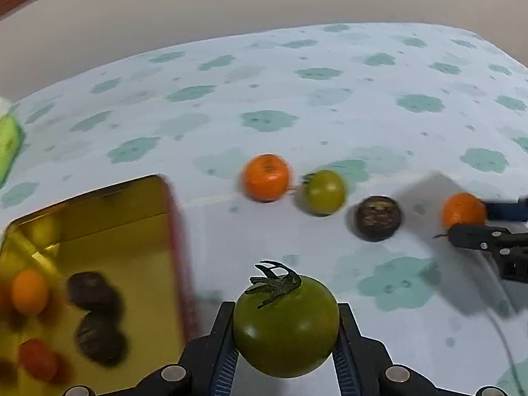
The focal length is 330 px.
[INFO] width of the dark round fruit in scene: 3.9 centimetres
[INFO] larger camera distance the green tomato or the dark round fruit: The dark round fruit
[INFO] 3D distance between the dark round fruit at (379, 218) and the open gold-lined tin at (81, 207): 24.8 centimetres
